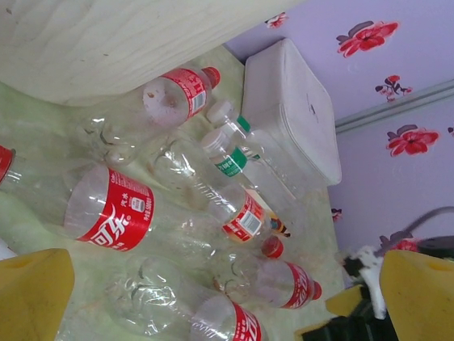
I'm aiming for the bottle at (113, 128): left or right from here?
Left.
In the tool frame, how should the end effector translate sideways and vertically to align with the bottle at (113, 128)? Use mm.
Left by 100 mm / down by 49 mm.
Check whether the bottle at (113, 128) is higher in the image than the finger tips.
Yes.
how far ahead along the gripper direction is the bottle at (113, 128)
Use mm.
180 mm.
